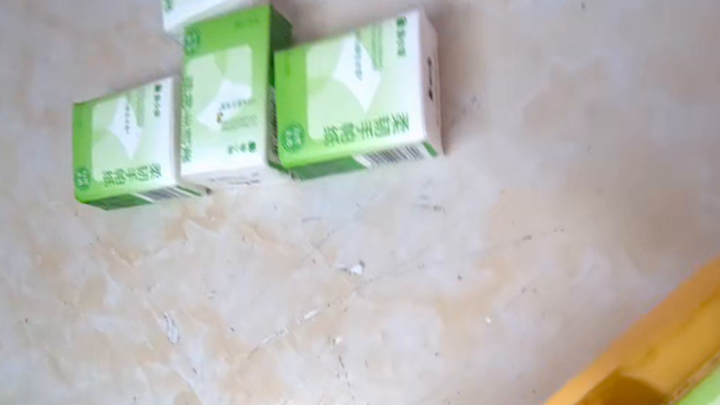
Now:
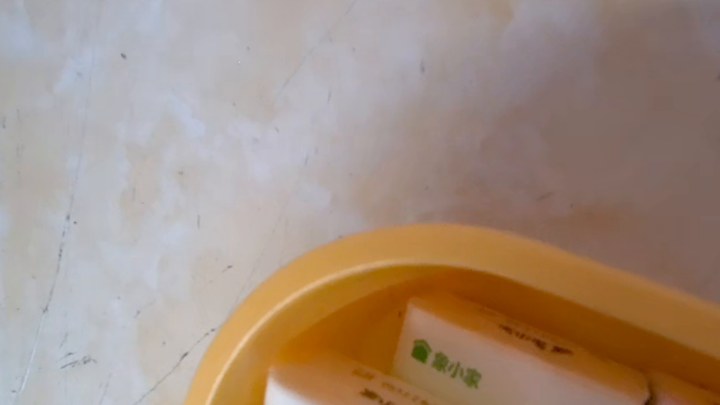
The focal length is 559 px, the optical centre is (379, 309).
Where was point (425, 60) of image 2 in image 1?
out of view
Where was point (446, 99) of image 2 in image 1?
out of view
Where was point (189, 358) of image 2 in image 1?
[532, 241]
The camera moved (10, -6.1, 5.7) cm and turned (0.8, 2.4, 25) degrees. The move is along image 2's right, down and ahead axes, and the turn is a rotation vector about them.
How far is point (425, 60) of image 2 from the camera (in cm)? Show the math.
Same point in image 1: out of view, so can't triangulate
Depth by eye: about 14.6 cm
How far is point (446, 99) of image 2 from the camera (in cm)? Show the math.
Same point in image 1: out of view, so can't triangulate
Depth by eye: about 14.5 cm
